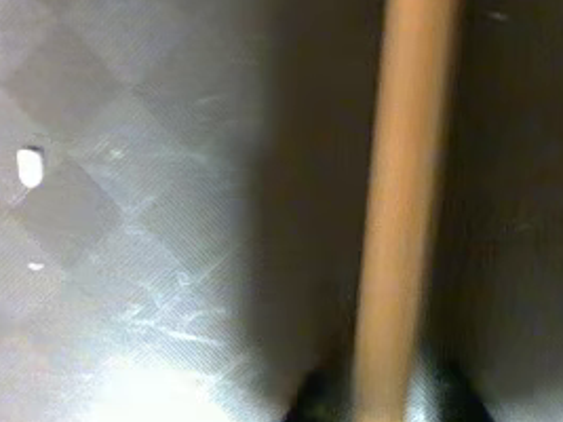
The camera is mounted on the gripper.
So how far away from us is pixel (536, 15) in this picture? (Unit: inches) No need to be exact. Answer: About 3 inches.
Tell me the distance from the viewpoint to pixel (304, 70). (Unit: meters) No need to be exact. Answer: About 0.09 meters.
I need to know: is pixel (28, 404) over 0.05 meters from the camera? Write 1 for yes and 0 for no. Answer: 1
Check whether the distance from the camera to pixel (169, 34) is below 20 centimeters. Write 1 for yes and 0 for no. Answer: 1
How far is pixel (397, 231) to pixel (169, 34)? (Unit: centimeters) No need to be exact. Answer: About 4 centimeters.
